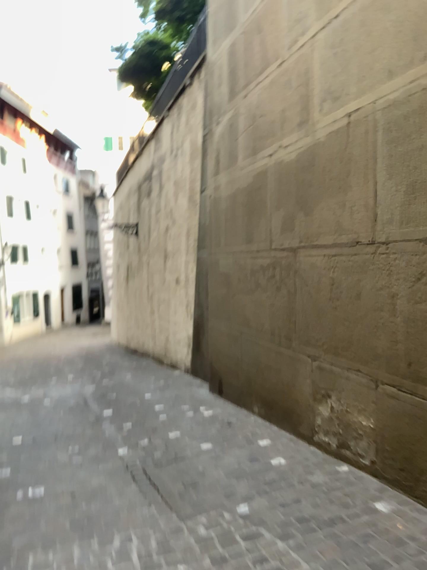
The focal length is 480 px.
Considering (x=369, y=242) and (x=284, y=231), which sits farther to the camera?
(x=284, y=231)

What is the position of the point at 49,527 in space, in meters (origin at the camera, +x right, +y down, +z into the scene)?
(-0.94, 1.43, 2.74)

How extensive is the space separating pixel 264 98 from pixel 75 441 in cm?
362

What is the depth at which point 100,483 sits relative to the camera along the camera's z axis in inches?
133

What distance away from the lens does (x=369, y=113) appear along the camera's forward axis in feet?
9.63

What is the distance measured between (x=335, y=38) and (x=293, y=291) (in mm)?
1899

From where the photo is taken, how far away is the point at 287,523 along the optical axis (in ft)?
8.48

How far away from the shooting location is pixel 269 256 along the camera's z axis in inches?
172

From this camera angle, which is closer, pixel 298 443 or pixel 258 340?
pixel 298 443

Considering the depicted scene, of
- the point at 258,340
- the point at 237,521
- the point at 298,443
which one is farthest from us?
the point at 258,340

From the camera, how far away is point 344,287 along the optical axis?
3.28 m

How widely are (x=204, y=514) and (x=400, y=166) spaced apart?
2.29 m

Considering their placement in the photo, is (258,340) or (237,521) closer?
(237,521)

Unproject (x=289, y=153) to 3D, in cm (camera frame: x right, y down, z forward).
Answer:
(63, -103, 391)

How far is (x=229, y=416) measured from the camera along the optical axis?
15.9ft

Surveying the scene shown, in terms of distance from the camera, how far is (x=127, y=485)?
331 centimetres

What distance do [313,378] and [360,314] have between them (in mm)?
850

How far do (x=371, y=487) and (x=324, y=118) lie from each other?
246 cm

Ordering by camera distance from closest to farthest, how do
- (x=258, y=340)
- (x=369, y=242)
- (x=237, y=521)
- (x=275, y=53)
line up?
(x=237, y=521)
(x=369, y=242)
(x=275, y=53)
(x=258, y=340)

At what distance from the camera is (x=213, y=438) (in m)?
4.16

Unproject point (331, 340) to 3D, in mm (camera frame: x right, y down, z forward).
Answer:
(867, 451, 3473)

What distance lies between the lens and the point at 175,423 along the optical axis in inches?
188

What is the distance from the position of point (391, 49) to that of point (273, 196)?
166 centimetres
